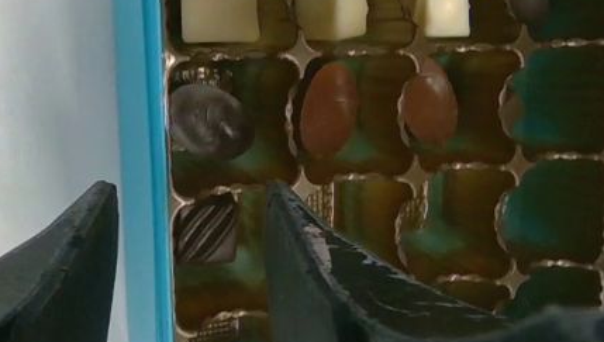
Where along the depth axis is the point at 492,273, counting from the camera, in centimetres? 25.2 centimetres, roughly.
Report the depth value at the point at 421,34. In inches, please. Depth: 8.8 inches.
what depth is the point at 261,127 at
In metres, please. Roughly 0.214 metres from the viewpoint.
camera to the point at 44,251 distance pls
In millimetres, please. It's 95 millimetres away.
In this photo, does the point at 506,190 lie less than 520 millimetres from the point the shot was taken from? Yep.
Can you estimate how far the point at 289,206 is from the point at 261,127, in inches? It's about 3.7 inches.
